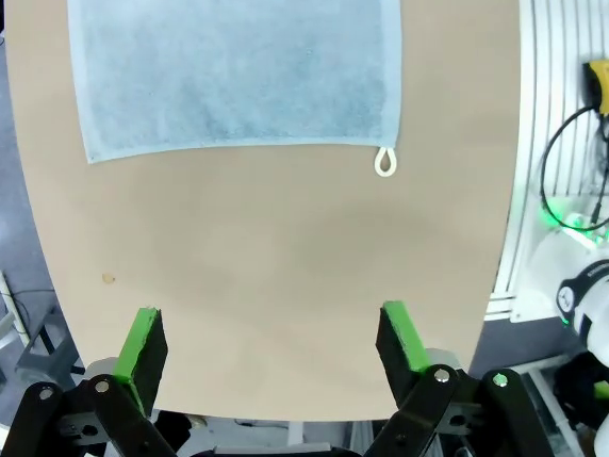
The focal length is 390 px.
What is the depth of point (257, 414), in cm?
54.1
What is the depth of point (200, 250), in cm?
44.5
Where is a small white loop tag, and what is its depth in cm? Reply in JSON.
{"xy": [382, 152], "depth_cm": 38.4}
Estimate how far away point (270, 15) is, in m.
0.34
